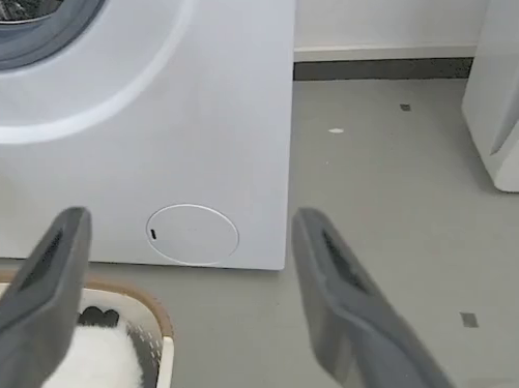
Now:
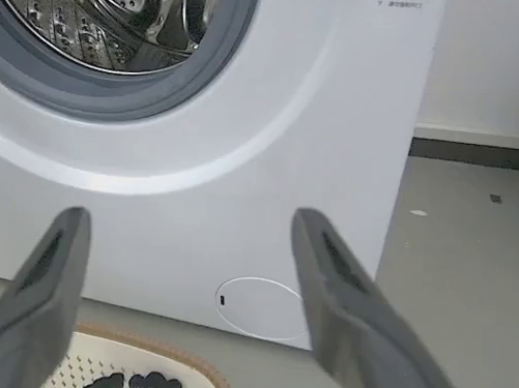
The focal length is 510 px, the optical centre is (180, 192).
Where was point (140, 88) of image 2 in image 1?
[32, 30]
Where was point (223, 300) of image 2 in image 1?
[154, 234]
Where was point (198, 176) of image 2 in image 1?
[104, 111]
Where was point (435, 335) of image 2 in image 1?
[359, 238]
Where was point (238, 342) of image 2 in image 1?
[177, 275]
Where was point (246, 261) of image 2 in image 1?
[166, 190]
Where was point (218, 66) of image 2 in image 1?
out of view
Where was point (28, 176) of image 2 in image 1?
out of view
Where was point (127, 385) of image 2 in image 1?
hidden
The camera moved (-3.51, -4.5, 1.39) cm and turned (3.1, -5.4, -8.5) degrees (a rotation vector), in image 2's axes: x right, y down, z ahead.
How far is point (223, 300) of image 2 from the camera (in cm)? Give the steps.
Same point in image 1: (154, 234)
Lens distortion: small
Corrected for the turn = (154, 234) rotated by (-3.1, 5.4, 8.5) degrees = (194, 261)
Disparity in y = 261 − 300 = -39 px
Pixels from centre = 261 − 192 = 69 px
Depth = (focal length × move down − pixels from centre × move ahead) / disparity = (510 × (-4.5) − 69 × 1.39) / (-39) = (-2295 − 95.91) / (-39) = -2390.91 / (-39) = 61.3 cm
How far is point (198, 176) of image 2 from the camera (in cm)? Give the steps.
Same point in image 1: (104, 111)
Lens distortion: small
Corrected for the turn = (104, 111) rotated by (-3.1, 5.4, 8.5) degrees = (163, 133)
Disparity in y = 133 − 176 = -43 px
Pixels from centre = 133 − 192 = -59 px
Depth = (focal length × move down − pixels from centre × move ahead) / disparity = (510 × (-4.5) − (-59) × 1.39) / (-43) = (-2295 − (-82.01)) / (-43) = -2212.99 / (-43) = 51.5 cm
